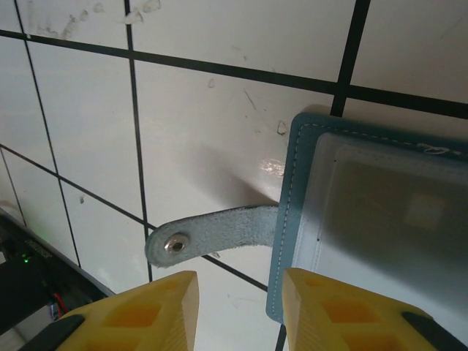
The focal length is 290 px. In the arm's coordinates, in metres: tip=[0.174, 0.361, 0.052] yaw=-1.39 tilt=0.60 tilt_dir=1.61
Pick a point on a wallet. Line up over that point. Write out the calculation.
Wallet: pixel (292, 219)
Going straight down, the gripper lands at: (284, 236)
Error right in the image ≈ 0.003 m
Error up in the image ≈ 0.010 m
Image right, in the arm's axes = (cos(yaw), sin(yaw)) = (cos(-1.39), sin(-1.39)) = (0.180, -0.984)
Image up, in the arm's axes = (-sin(yaw), cos(yaw)) = (0.984, 0.180)
Move = error right * image right + error up * image up = 0.003 * (0.180, -0.984) + 0.010 * (0.984, 0.180) = (0.010, -0.001) m
Target = tip + move = (0.174, 0.361) + (0.010, -0.001) = (0.184, 0.360) m
Distance to move = sqrt(0.010^2 + (-0.001)^2) = 0.010 m
Already lined up (within 0.02 m)? 0.010 < 0.02, so yes
